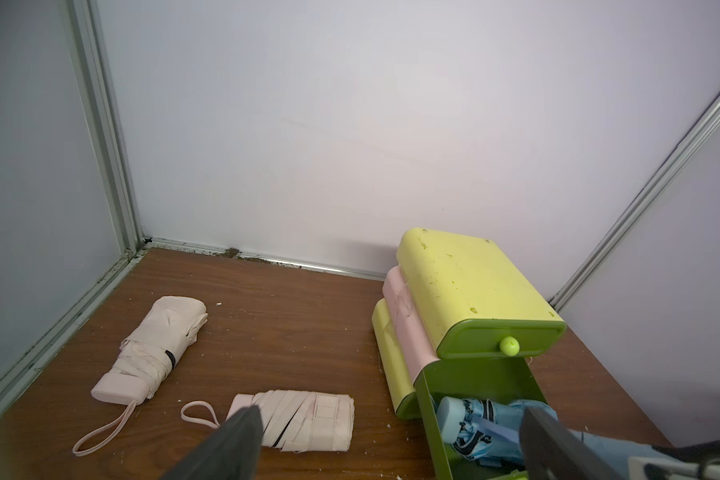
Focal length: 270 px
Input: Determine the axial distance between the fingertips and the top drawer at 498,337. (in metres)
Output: 0.198 m
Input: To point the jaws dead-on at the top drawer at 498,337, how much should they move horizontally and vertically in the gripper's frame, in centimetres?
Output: right 14.3 cm, then down 14.4 cm
